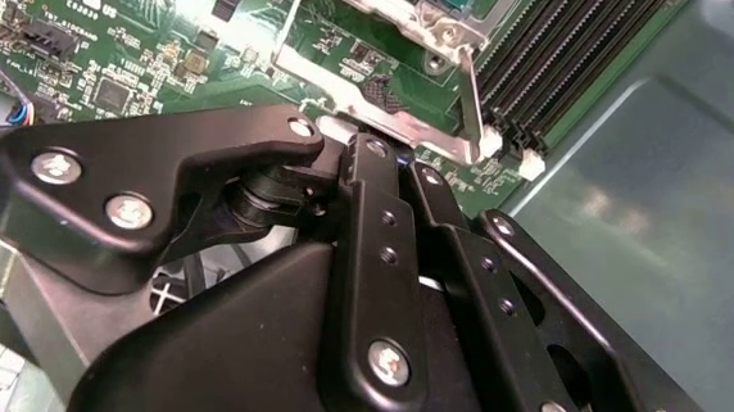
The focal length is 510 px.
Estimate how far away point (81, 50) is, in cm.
18.7
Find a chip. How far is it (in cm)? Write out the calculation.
Location: (113, 96)
Opposite edges: (98, 90), (126, 103)
Span in the image = sqrt((126 - 98)^2 + (103 - 90)^2) = 31 px
True span ≈ 1.1 cm
Distance from the camera = focal length * true span / span in the image = 510 * 1.1 / 31 = 18.1 cm
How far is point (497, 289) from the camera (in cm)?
9.1
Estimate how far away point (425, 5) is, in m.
0.17
